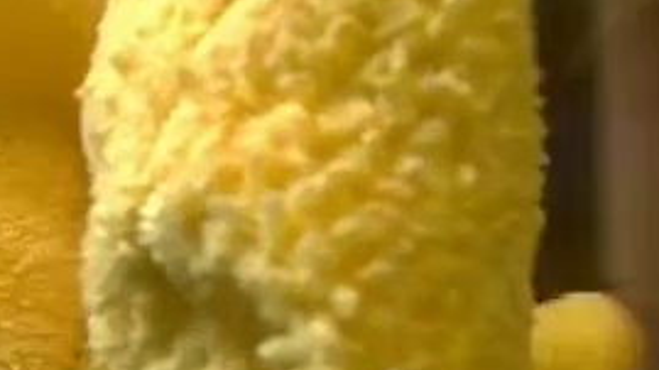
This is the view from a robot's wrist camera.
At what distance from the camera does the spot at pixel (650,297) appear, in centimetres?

The spot at pixel (650,297) sits about 23.4 cm away.

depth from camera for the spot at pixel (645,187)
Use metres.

The camera is 0.237 m from the spot at pixel (645,187).

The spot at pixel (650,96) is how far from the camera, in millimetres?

Roughly 241 mm from the viewpoint.

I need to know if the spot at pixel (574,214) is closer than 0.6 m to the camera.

yes

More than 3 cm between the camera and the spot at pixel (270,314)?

yes

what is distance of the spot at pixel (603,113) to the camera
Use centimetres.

Depth: 23.7 cm.

